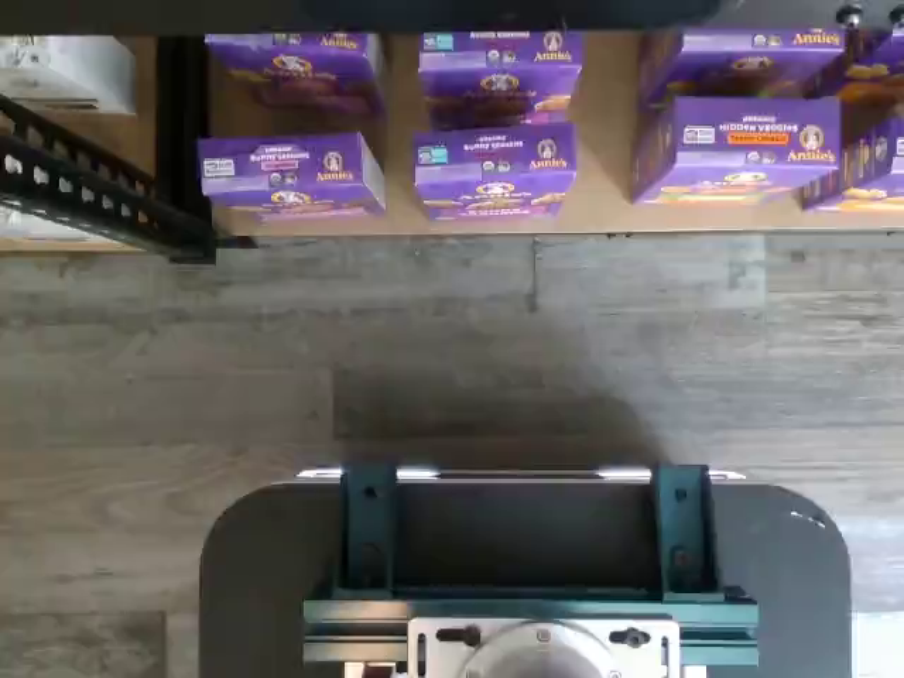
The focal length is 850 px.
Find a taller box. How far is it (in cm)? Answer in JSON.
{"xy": [485, 78], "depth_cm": 74.8}
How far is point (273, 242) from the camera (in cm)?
101.5
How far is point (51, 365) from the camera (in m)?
1.024
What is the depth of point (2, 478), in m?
1.027
